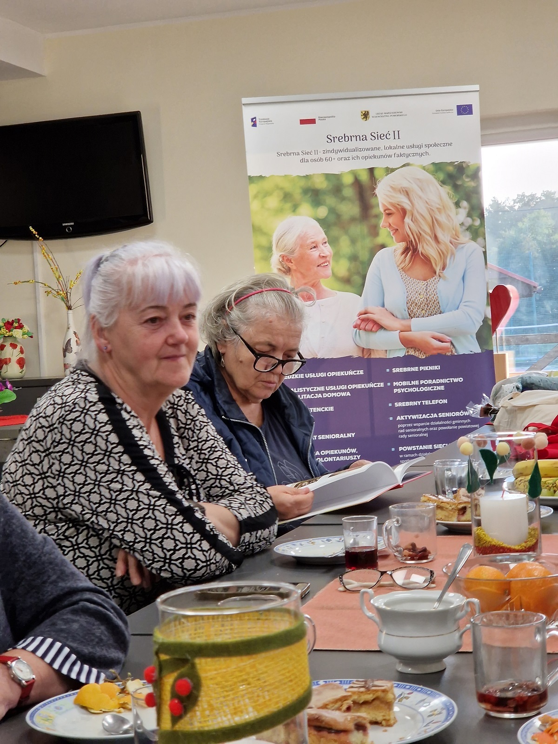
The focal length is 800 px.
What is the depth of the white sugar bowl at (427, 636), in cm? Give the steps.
Edge pixels: (360, 606), (479, 606)
Real size parallel to the image plane ≈ 12.8 cm
Size in pixels = 479 − 360 = 119 px
Distance = focal length × real size / size in pixels = 800 × 12.8 / 119 = 86.1 cm
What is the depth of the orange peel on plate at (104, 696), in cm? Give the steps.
Edge pixels: (77, 692), (142, 684)
Real size parallel to the image plane ≈ 6.7 cm
Size in pixels = √((142 − 77)² + (692 − 684)²) = 65 px
Distance = focal length × real size / size in pixels = 800 × 6.7 / 65 = 82.5 cm
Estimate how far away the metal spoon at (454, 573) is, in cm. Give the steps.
Edge pixels: (471, 544), (433, 609)
Real size parallel to the image plane ≈ 8.9 cm
Size in pixels = √((471 − 433)² + (609 − 544)²) = 75 px
Distance = focal length × real size / size in pixels = 800 × 8.9 / 75 = 94.9 cm
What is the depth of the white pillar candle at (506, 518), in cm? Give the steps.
Edge pixels: (504, 491), (504, 544)
Real size parallel to the image plane ≈ 8.1 cm
Size in pixels = 544 − 491 = 53 px
Distance = focal length × real size / size in pixels = 800 × 8.1 / 53 = 122.3 cm
